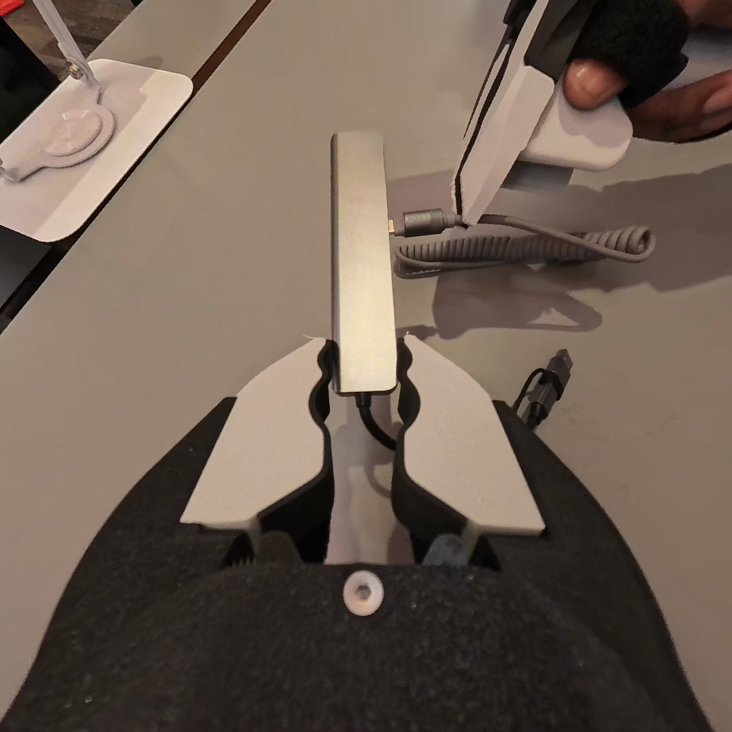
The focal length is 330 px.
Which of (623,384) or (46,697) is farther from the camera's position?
(623,384)

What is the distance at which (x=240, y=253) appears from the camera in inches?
10.55

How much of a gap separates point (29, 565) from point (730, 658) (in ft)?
1.259

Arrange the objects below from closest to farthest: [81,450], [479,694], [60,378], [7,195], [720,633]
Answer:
[479,694], [720,633], [81,450], [60,378], [7,195]

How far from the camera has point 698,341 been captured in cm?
20.3

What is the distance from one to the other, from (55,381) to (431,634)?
317 mm

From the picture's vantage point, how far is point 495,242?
0.752 feet

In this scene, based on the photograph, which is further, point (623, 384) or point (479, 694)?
point (623, 384)

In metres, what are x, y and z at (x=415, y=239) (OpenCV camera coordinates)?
(0.038, -0.097, 0.252)

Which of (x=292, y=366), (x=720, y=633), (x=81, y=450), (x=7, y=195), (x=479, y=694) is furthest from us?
(x=7, y=195)

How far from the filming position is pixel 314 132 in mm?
304

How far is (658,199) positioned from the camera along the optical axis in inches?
9.40

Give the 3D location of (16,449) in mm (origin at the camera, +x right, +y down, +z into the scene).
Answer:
(-246, 59, 233)

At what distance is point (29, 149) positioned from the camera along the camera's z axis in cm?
33.4

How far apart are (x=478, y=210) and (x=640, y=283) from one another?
0.494ft

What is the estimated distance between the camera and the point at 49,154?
32.5 cm

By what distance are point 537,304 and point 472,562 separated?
20.2 cm

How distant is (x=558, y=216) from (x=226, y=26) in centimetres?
43.2

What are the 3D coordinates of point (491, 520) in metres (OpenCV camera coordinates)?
(0.024, 0.030, 0.064)

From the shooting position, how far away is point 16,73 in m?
0.732

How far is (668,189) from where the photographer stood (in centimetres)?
24.0

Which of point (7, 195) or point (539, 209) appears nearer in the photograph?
point (539, 209)

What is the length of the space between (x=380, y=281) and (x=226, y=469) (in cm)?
10.4
